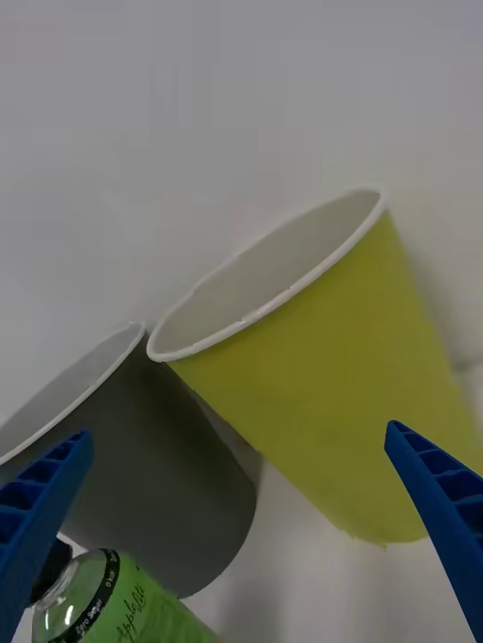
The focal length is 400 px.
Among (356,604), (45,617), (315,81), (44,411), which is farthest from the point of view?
(44,411)

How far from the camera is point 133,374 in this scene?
0.34m

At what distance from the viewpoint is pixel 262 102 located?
33.5cm

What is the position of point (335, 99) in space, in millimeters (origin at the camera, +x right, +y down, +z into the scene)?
(79, -184, 322)

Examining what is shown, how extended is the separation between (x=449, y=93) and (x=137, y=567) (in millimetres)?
401

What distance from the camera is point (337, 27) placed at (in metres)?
0.30

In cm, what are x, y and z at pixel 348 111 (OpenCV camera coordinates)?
(9.0, -17.5, 32.4)

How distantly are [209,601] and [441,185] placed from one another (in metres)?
0.44

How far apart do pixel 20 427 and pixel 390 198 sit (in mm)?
445

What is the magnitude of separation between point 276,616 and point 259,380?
221 mm

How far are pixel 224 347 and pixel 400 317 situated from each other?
4.45 inches

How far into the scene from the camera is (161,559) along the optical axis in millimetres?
366

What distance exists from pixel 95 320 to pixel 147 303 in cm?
7.8

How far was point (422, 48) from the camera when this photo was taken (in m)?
0.29

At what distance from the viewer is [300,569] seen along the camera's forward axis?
33.9cm

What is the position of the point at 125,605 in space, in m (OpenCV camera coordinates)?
(-0.061, 0.150, 0.207)

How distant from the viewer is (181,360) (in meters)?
0.24

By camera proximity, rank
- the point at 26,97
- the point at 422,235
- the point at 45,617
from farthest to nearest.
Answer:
the point at 26,97 → the point at 422,235 → the point at 45,617

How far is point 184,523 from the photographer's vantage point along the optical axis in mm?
366

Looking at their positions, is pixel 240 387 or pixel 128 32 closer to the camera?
pixel 240 387

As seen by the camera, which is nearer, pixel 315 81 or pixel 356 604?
pixel 356 604

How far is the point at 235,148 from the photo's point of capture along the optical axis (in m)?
0.36

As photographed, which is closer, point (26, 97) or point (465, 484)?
point (465, 484)
